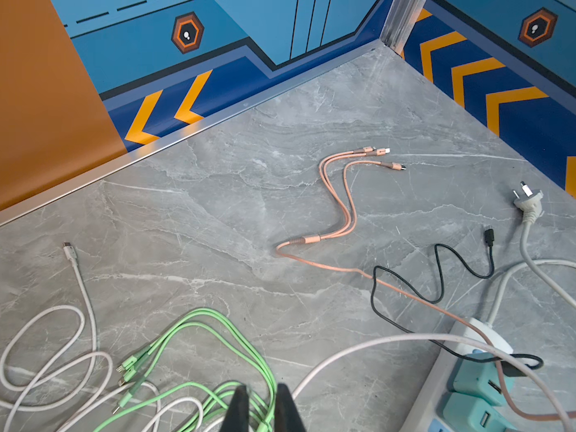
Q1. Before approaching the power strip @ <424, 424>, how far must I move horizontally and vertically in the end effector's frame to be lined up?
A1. Right by 15.6 cm / down by 18.2 cm.

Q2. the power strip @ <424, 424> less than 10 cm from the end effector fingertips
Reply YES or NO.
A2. NO.

